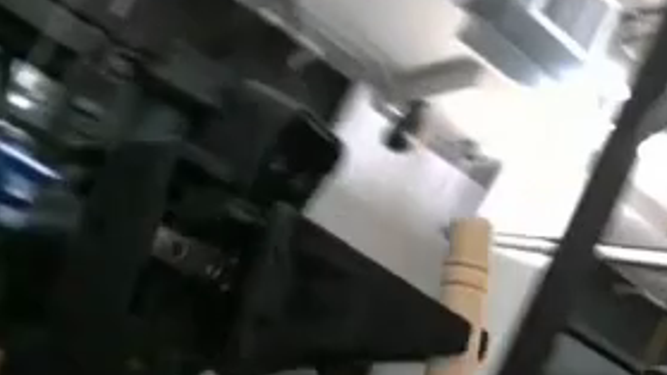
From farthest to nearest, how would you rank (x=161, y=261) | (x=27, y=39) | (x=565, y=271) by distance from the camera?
(x=27, y=39), (x=565, y=271), (x=161, y=261)

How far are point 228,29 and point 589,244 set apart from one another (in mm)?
4520

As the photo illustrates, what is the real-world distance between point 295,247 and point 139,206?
5.9 centimetres

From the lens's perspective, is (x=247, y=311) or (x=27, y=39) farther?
(x=27, y=39)

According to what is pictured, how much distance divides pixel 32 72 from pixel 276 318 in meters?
4.62

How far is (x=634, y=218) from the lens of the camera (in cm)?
350.1

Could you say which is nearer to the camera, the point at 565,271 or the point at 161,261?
the point at 161,261

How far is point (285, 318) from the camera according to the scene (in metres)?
0.27

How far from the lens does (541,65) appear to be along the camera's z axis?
126.84 inches

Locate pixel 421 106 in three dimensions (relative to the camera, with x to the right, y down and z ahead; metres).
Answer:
(0.572, -0.503, 4.943)

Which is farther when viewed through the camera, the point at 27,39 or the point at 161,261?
the point at 27,39

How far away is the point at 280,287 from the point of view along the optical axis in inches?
10.47

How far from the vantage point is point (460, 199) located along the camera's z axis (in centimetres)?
505.0

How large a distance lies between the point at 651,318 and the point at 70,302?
6009 mm

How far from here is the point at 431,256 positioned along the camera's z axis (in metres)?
4.91

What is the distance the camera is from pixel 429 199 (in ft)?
16.45

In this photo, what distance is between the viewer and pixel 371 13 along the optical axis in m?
4.47

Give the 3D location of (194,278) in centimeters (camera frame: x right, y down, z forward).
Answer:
(-4.4, 3.0, 25.4)

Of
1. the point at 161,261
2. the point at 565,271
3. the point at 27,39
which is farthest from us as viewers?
the point at 27,39

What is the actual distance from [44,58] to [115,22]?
1.512 ft

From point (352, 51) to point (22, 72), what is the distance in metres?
1.91

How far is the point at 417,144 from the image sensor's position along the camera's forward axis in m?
5.08

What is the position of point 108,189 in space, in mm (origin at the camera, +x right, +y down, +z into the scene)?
(-65, 1, 238)
